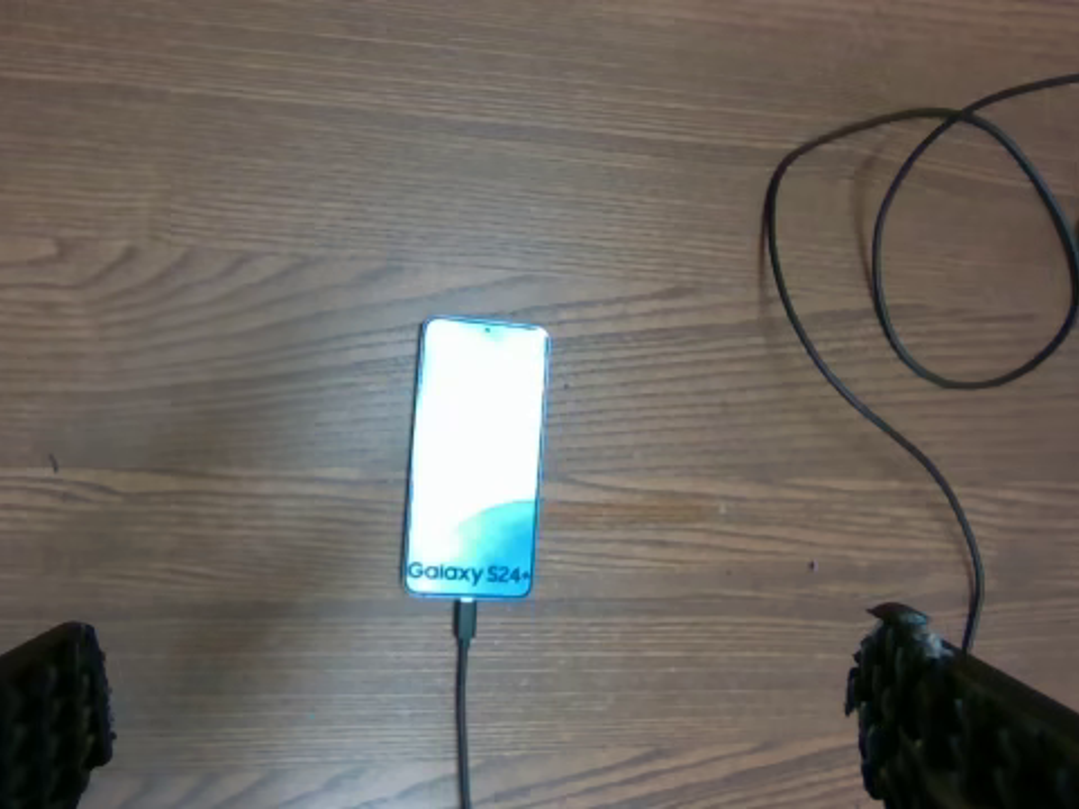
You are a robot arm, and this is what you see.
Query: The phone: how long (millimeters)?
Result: 156 mm
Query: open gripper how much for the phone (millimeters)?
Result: 74 mm
